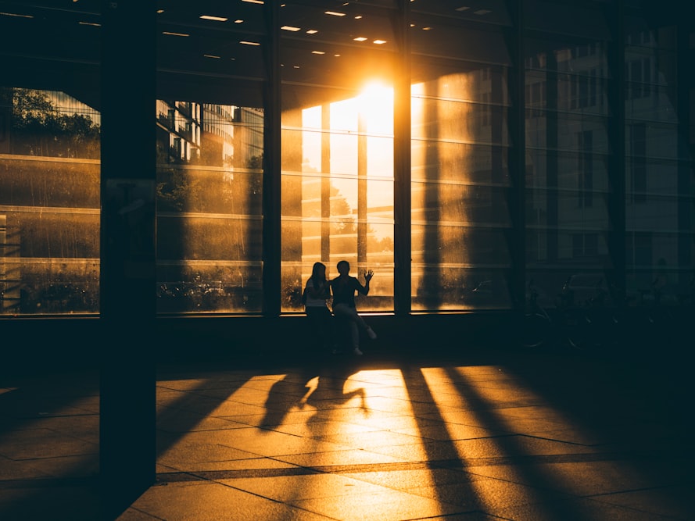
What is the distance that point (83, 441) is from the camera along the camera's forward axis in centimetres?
788

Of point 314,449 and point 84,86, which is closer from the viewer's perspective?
point 314,449

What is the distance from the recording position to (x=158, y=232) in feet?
52.1

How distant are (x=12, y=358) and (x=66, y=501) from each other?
9.24 m

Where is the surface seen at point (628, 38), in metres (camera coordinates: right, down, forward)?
(6.09, -4.80, 20.57)

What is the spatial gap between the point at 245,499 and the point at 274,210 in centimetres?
1118

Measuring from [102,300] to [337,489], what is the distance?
192 centimetres

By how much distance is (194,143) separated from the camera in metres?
16.3

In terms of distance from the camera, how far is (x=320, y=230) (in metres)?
17.3

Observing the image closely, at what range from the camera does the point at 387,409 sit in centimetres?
962

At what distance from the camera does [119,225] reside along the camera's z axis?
19.7ft

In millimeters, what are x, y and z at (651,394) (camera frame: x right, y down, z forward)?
(3452, 1526, 10796)

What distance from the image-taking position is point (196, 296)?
16119 millimetres

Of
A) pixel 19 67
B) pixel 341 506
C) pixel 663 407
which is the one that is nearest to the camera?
pixel 341 506

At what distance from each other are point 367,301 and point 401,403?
743cm

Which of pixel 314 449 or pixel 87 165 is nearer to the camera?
pixel 314 449

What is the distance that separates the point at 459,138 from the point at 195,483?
13.5 m

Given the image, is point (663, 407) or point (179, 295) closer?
point (663, 407)

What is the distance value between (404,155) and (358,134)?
972 mm

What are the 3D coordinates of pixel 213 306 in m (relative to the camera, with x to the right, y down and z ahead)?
(-2.29, 0.79, 16.23)

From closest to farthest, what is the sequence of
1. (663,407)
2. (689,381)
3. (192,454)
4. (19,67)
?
1. (192,454)
2. (663,407)
3. (689,381)
4. (19,67)

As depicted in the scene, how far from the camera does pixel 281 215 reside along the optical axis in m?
16.8

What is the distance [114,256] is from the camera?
19.7 ft
